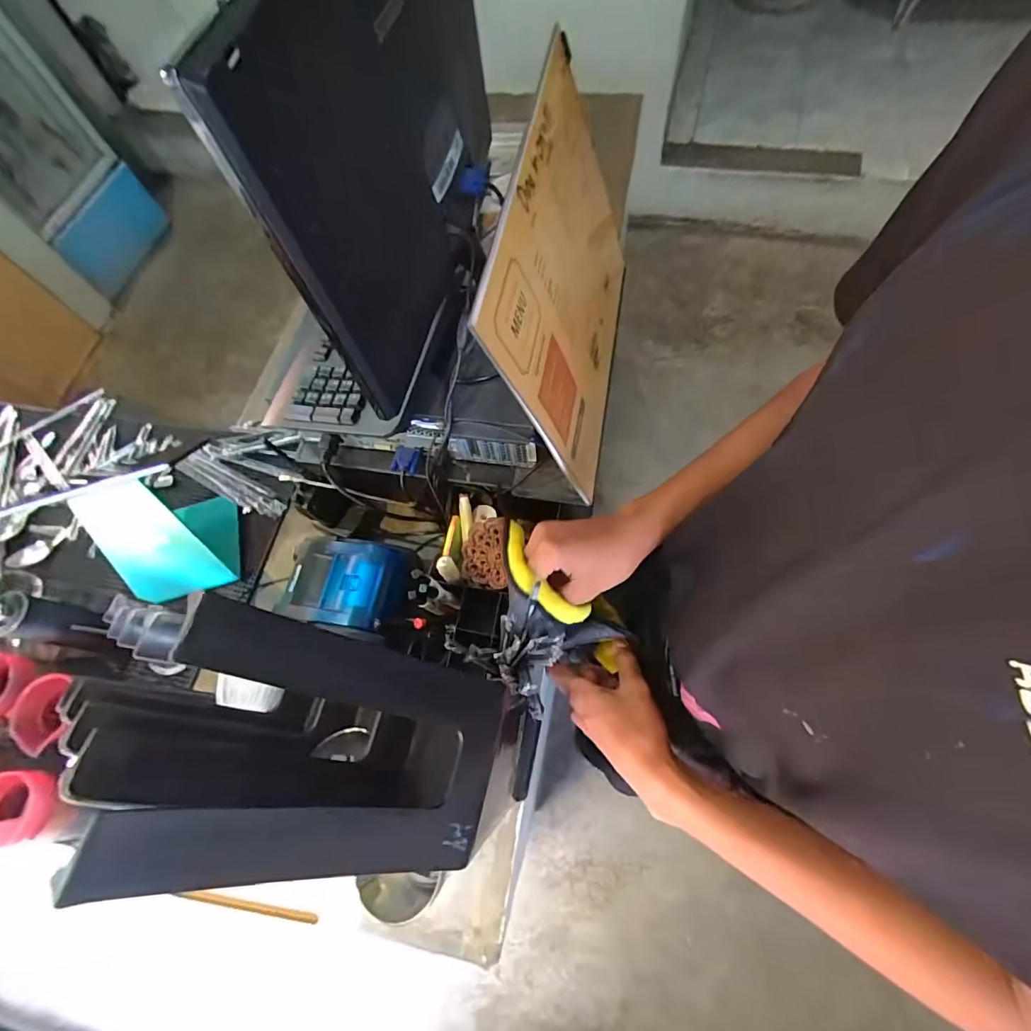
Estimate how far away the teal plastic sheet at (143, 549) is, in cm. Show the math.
Edges: (69, 508), (238, 508)
Physical size ~ 23.1 cm
Apparent size = 238 - 69 = 169 px
Focal length ~ 480 px
Distance = focal length * physical size / apparent size = 480 * 23.1 / 169 = 65.6 cm
